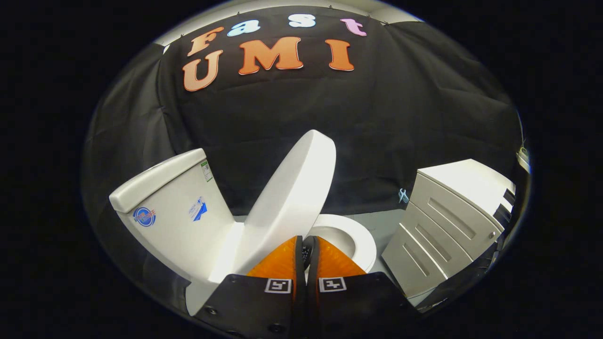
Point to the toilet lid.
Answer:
(292, 197)

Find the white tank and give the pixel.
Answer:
(174, 206)

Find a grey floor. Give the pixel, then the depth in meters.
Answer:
[383,223], 0.888 meters

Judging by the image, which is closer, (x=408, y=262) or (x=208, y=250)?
(x=208, y=250)

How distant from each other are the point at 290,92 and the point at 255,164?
1.922 feet

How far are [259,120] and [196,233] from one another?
2.633 ft

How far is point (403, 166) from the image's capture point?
3.604 feet

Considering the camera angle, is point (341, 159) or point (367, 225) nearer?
point (367, 225)

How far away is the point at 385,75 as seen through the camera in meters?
0.768

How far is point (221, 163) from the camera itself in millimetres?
993

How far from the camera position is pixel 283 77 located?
754 millimetres

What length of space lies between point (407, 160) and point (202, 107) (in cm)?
161.2

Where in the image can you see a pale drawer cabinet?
(448,226)

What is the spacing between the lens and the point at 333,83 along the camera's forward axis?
2.615 feet

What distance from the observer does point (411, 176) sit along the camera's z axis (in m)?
1.152

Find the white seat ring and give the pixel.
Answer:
(351, 238)

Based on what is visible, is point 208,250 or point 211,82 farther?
point 211,82

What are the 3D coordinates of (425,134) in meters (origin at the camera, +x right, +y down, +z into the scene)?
(0.997, -0.392, 0.959)

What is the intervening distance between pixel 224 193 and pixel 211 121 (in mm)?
652

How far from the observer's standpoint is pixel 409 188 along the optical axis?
1202mm

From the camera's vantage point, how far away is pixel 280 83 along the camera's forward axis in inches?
30.27

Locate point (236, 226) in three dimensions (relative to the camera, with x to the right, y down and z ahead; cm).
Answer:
(-28.2, 23.5, 55.1)
